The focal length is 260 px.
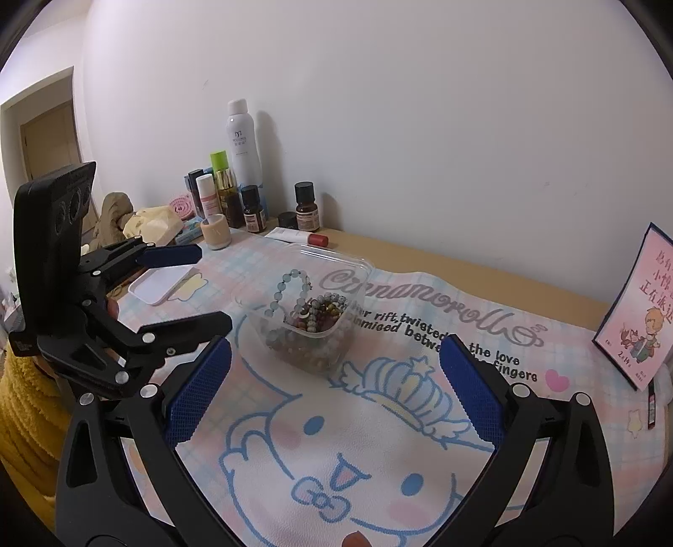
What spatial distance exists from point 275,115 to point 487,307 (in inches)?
17.34

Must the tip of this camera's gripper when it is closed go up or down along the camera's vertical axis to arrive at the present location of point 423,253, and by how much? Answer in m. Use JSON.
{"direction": "up", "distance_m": 0.056}

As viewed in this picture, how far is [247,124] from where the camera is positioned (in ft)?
1.242

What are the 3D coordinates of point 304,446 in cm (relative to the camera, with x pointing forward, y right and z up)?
(15.6, -2.3, -13.2)

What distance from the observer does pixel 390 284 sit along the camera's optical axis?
0.998ft

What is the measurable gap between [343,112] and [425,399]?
375 millimetres

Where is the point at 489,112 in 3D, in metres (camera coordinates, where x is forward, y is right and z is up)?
(0.236, 0.191, 0.191)

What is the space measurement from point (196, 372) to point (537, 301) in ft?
1.176

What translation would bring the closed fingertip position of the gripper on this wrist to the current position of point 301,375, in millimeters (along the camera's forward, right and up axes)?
(82, -30, -58)

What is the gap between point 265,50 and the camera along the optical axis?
32.0 cm

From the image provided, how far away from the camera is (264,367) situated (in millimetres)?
218

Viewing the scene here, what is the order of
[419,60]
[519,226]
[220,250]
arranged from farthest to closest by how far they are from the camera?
[220,250]
[519,226]
[419,60]

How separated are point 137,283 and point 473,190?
0.521 metres

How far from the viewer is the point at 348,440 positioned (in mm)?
156

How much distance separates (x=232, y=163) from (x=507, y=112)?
1.452ft

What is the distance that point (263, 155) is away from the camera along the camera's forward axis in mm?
448

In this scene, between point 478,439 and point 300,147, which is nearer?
point 478,439

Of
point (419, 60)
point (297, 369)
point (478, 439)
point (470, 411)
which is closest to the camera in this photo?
point (470, 411)

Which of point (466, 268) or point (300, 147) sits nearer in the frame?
point (466, 268)

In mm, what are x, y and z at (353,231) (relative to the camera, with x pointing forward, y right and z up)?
(438, 32, 61)

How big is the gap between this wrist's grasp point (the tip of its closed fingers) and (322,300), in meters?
0.122

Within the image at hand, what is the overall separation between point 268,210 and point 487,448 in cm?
52.1

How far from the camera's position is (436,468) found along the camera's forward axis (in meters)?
0.132

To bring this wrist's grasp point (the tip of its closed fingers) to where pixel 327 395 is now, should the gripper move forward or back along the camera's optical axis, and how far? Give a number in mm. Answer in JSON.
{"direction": "forward", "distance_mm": 64}

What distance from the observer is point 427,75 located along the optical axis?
0.249m

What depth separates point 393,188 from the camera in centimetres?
36.3

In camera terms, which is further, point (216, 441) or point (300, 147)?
point (300, 147)
